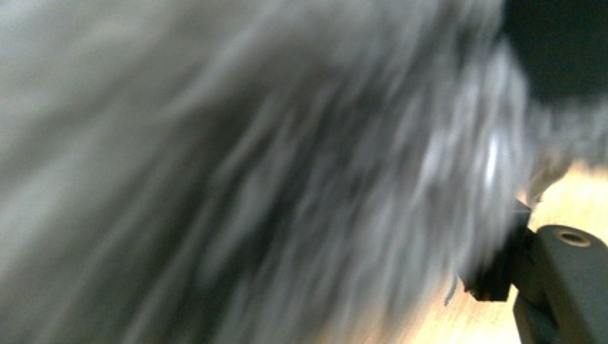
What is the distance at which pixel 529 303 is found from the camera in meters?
0.076

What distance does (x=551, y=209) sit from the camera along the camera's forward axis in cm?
17.2

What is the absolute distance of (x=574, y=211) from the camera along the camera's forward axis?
0.565 ft
